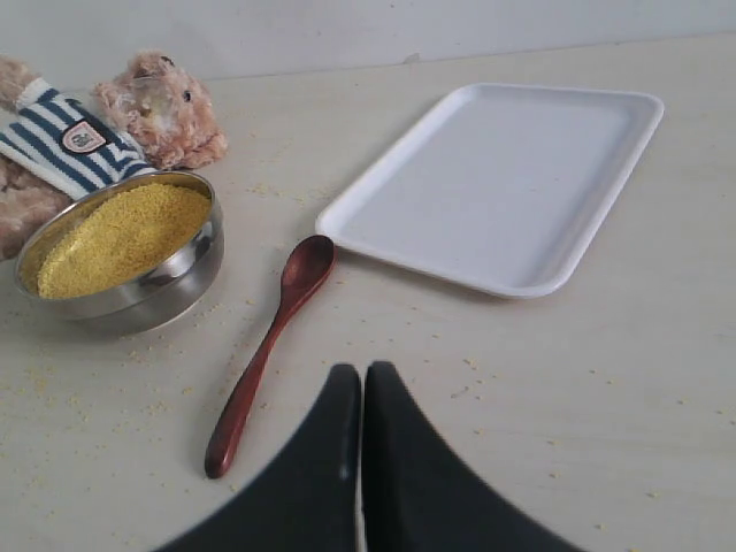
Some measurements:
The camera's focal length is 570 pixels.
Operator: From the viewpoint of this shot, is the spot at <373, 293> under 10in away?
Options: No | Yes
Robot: No
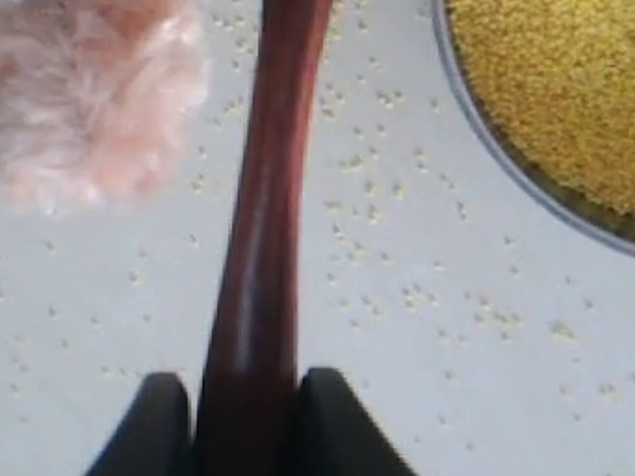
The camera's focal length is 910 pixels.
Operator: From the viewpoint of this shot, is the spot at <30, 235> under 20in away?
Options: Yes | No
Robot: Yes
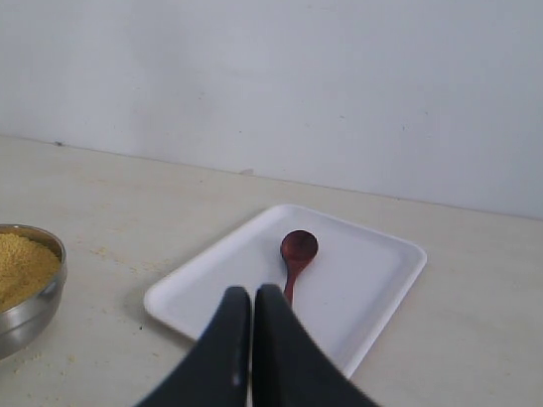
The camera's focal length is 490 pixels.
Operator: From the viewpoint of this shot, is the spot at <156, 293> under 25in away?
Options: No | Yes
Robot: Yes
